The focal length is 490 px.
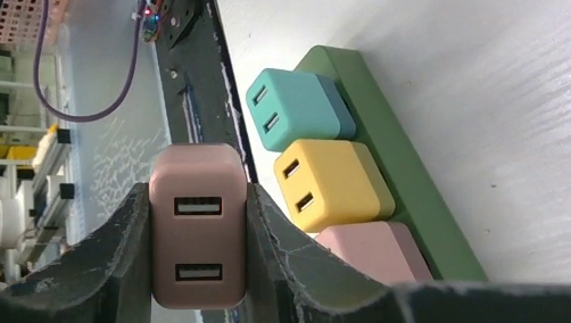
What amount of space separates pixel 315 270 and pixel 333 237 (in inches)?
5.00

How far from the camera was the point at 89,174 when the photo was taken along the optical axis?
741 millimetres

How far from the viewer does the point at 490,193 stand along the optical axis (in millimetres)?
242

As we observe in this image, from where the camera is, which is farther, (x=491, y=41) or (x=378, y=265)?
(x=491, y=41)

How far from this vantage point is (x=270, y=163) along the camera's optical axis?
0.38m

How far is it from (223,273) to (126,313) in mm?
56

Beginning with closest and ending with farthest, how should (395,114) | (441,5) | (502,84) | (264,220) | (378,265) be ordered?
(264,220)
(378,265)
(502,84)
(441,5)
(395,114)

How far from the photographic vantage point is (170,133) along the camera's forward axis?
0.51 metres

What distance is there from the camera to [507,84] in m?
0.24

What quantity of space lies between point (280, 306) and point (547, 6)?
0.21 metres

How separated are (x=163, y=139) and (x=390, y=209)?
1.117 ft

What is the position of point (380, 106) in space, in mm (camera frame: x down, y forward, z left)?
(-31, 281, -51)

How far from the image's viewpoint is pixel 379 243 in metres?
0.22

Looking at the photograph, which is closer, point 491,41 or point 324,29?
point 491,41

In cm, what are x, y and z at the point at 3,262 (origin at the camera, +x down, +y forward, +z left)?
(21.8, 97.7, 59.9)

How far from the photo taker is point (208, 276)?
0.426 ft

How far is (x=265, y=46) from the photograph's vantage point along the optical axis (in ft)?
1.26

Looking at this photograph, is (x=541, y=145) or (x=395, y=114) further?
(x=395, y=114)

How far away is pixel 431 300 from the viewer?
0.120 feet

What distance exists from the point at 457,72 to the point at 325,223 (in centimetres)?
10.3

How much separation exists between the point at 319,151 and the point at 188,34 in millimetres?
300

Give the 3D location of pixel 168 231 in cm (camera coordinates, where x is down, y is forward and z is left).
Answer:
(1.8, 12.4, 3.0)

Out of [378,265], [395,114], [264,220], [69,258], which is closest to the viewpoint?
[69,258]
